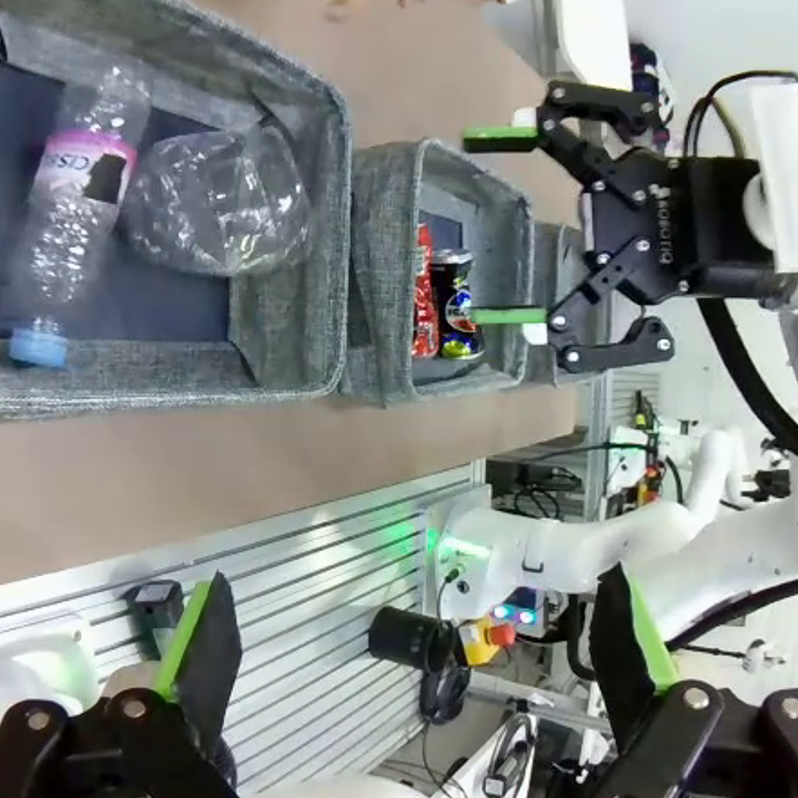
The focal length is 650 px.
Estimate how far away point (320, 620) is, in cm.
82.3
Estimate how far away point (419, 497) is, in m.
1.010
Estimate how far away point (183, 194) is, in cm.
36.2
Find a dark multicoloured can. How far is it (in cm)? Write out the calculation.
Location: (452, 336)
Edge pixels: (450, 250), (463, 358)
Span in pixels = sqrt((463 - 450)^2 + (358 - 250)^2) = 109 px
Actual span: about 11.4 cm
Depth = focal length * actual span / span in pixels = 650 * 11.4 / 109 = 68.0 cm
